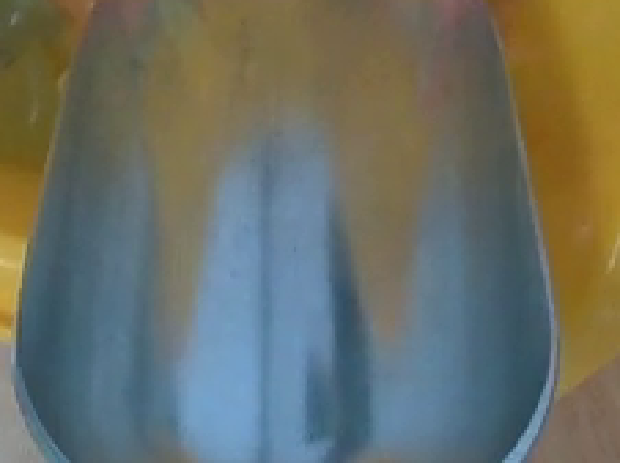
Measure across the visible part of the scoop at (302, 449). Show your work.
True size ≈ 4.8 cm
Edge pixels: (42, 449), (528, 449)
Size in pixels = 528 - 42 = 486 px
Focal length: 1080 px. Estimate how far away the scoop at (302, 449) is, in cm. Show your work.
Distance from the camera = focal length · true size / size in pixels = 1080 · 4.8 / 486 = 10.7 cm
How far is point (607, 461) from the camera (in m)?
0.214
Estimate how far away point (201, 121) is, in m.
0.130
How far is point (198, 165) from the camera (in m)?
0.126
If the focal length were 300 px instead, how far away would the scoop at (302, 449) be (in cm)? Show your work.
Distance from the camera = focal length · true size / size in pixels = 300 · 4.8 / 486 = 3.0 cm
